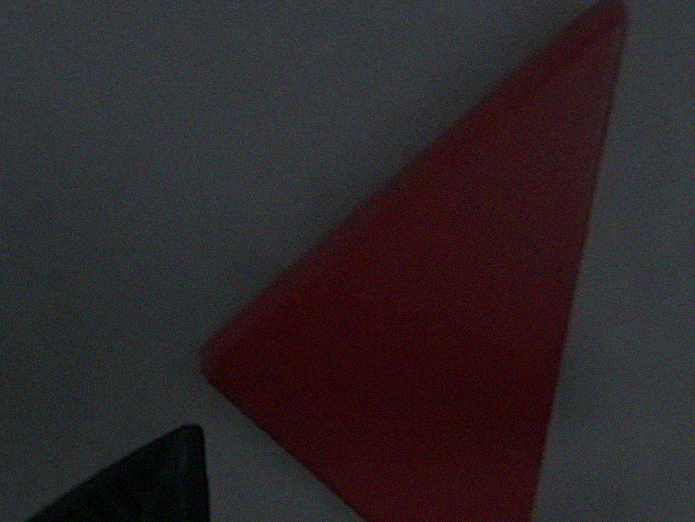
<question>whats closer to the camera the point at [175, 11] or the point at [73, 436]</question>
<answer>The point at [175, 11]</answer>
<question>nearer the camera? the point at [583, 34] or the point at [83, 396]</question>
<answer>The point at [583, 34]</answer>
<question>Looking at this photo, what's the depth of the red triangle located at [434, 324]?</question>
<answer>12.2 centimetres</answer>
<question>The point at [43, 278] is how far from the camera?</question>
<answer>12.8 centimetres</answer>
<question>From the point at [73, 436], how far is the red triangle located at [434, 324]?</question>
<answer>6.0 centimetres</answer>
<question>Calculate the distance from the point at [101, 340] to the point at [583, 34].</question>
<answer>7.8 centimetres</answer>
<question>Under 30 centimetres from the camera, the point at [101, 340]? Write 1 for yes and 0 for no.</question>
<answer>1</answer>
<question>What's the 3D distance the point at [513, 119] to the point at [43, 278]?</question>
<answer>6.8 centimetres</answer>
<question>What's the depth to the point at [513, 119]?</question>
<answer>11.6 centimetres</answer>
